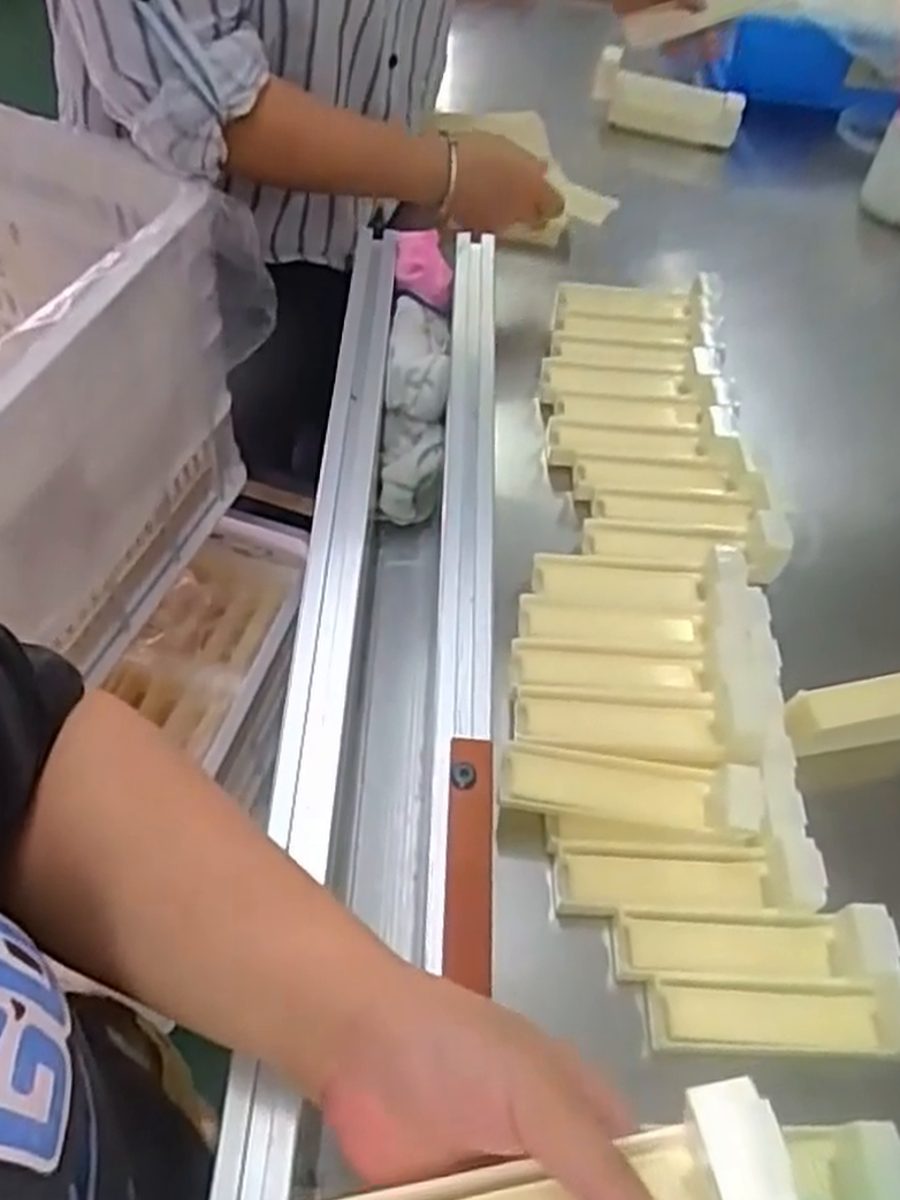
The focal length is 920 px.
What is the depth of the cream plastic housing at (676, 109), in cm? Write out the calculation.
Opposite edges: (608, 98), (740, 126)
True size ≈ 15.1 cm
Apparent size = √((740 − 608)² + (126 − 98)²) = 135 px
Distance from the camera = focal length × true size / apparent size = 920 × 15.1 / 135 = 102.9 cm
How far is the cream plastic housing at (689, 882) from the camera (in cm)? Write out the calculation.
Opposite edges: (555, 885), (825, 885)
True size ≈ 15.0 cm
Apparent size = 825 − 555 = 270 px
Distance from the camera = focal length × true size / apparent size = 920 × 15.0 / 270 = 51.1 cm
